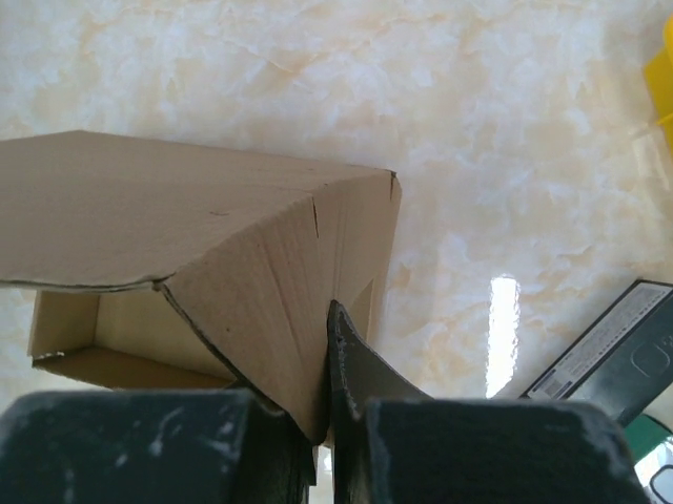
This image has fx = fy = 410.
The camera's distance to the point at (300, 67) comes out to 14.1 inches.
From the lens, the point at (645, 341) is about 10.7 inches away.
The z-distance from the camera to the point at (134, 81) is 14.9 inches.
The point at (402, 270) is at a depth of 13.5 inches.
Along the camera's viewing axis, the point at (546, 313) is 12.8 inches out.
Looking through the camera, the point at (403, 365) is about 13.4 inches away.
